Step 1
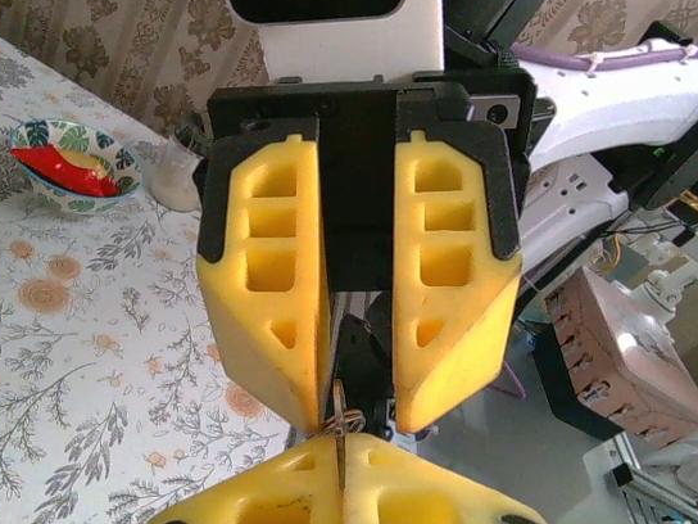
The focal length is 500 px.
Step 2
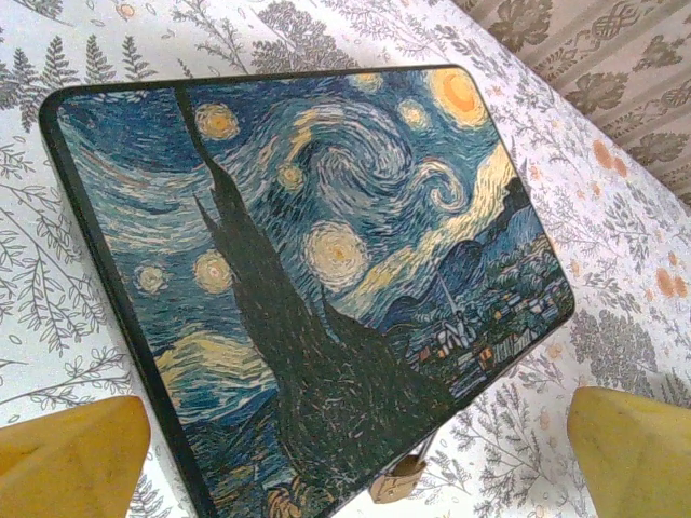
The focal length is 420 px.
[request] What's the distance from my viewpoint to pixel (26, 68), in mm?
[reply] Approx. 219 millimeters.
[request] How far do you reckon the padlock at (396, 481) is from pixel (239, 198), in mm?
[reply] Approx. 182 millimeters.
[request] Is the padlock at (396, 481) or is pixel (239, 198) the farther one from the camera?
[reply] The padlock at (396, 481).
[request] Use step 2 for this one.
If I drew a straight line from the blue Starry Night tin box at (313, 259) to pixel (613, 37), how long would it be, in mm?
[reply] Approx. 489 millimeters.
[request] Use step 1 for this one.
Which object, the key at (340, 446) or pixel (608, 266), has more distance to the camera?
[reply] Pixel (608, 266).
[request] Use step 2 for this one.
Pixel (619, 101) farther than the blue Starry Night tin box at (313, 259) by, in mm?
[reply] Approx. 354 millimeters.
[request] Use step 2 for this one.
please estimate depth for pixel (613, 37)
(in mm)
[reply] Approx. 464 millimeters.
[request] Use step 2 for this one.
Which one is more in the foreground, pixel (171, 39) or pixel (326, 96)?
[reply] Pixel (326, 96).
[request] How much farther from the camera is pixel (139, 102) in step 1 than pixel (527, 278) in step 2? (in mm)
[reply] 498 millimeters.
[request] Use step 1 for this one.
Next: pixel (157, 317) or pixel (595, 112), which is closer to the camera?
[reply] Pixel (595, 112).
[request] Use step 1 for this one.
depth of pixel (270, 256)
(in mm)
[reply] Approx. 105 millimeters.
